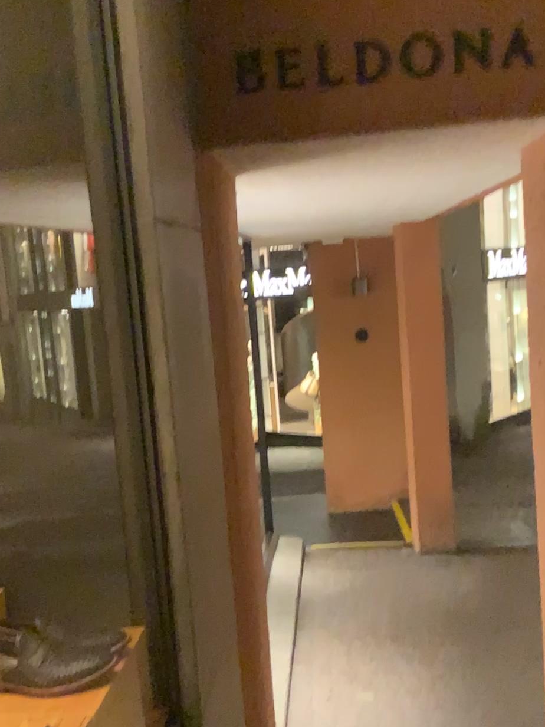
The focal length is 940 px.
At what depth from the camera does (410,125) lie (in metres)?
2.31

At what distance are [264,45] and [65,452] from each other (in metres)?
1.08

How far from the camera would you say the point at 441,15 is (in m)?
2.22

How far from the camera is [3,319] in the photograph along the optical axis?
1.83 m

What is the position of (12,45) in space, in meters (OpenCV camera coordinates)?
(-0.49, -0.59, 1.77)

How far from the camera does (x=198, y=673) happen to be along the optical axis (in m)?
1.98

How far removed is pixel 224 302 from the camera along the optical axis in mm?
2410

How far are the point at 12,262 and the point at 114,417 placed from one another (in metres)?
0.36

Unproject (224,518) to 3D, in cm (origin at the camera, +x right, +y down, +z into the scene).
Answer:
(-11, 37, 223)

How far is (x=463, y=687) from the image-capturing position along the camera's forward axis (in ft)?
14.0

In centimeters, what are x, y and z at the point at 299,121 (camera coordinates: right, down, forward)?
(7, -58, 228)

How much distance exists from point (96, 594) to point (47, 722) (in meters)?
0.43

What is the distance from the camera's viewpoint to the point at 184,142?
218 centimetres

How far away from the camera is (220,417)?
2.30 metres

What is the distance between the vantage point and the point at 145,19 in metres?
1.83
